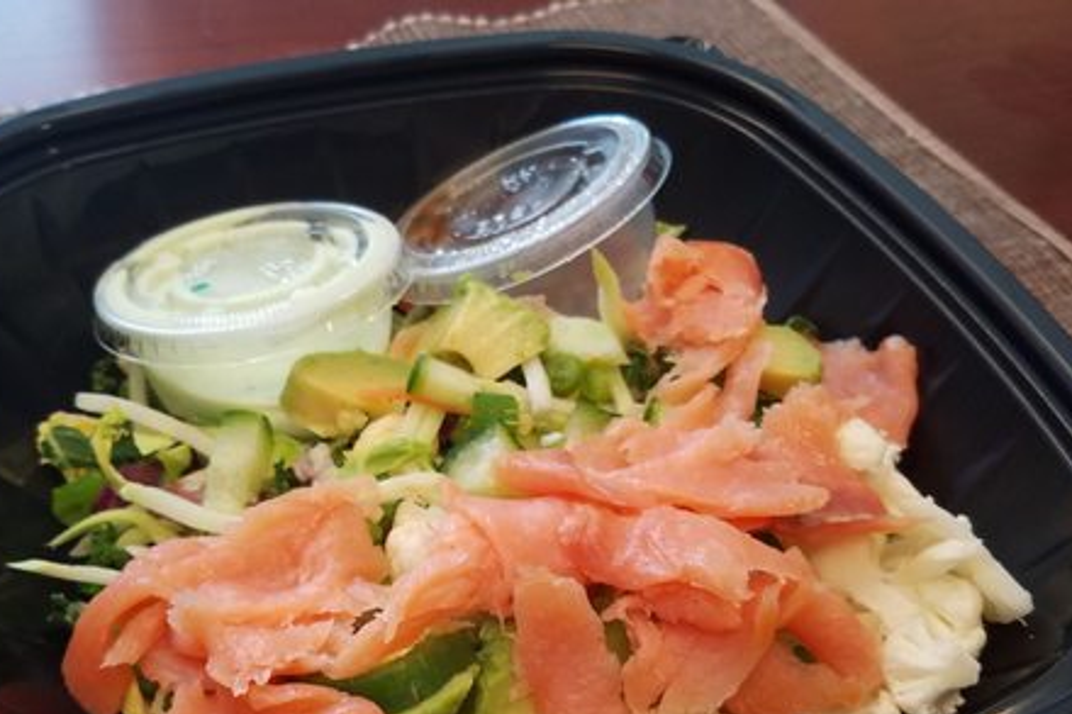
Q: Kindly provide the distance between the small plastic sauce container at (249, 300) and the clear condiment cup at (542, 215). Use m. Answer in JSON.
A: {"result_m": 0.074}
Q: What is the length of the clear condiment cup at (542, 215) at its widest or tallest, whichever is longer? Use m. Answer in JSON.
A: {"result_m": 0.068}
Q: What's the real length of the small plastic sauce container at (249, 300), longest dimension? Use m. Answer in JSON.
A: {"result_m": 0.073}
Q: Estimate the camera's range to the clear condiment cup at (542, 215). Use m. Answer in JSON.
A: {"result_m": 0.465}
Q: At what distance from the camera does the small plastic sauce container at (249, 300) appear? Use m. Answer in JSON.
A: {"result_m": 0.447}
